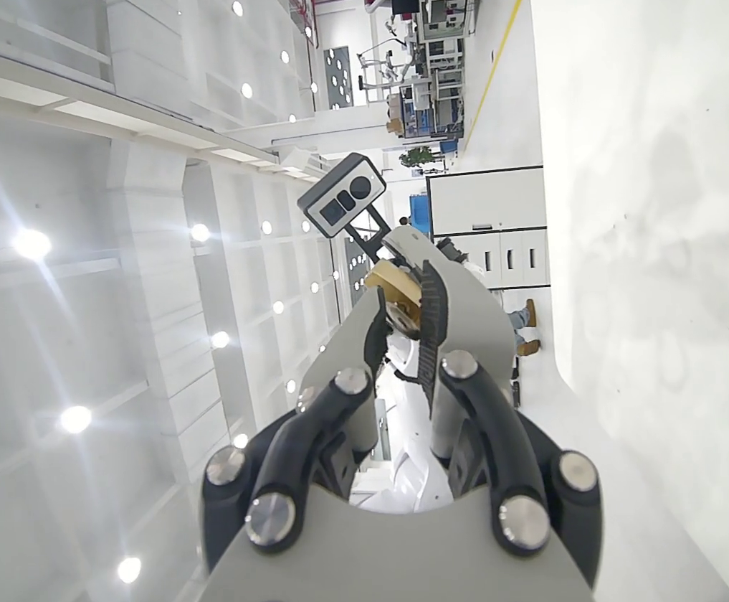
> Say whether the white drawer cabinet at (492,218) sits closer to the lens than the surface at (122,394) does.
yes
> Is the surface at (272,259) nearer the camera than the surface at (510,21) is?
no
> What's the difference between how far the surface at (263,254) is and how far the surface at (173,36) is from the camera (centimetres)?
171 centimetres
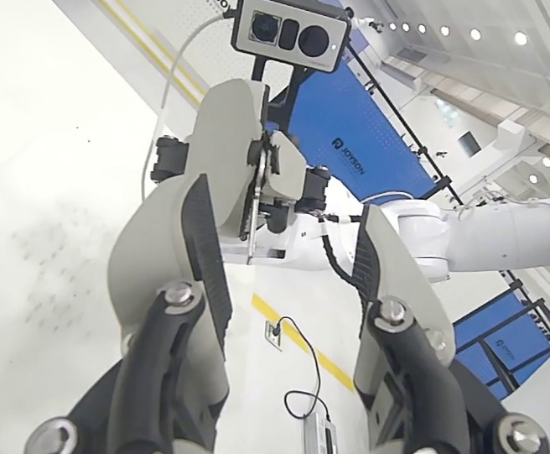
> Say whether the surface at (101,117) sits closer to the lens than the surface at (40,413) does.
no
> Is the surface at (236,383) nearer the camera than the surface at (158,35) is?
yes
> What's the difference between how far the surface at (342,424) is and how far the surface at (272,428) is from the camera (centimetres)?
43 centimetres
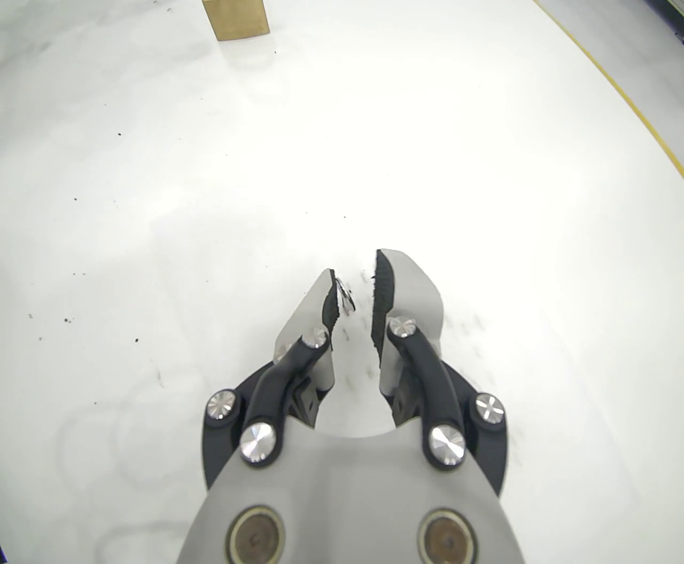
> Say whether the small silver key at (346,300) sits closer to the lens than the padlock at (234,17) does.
yes
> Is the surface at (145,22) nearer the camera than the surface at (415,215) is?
no
